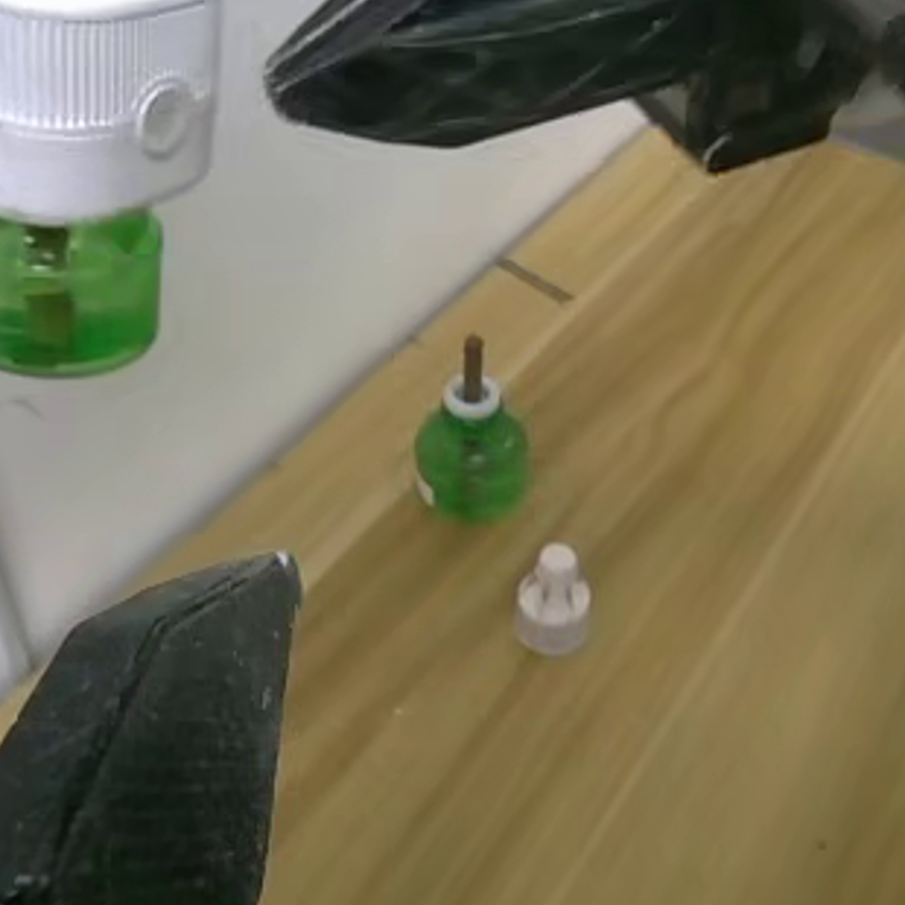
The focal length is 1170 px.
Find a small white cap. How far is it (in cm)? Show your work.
Location: (553, 602)
Edge pixels: (553, 541), (553, 655)
Apparent size = 655 - 541 = 114 px
True size: about 3.8 cm
Distance from the camera = focal length * true size / apparent size = 1170 * 3.8 / 114 = 39.0 cm
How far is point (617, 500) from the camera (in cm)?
43.6
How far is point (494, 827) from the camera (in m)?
0.344
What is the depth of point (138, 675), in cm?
7.5
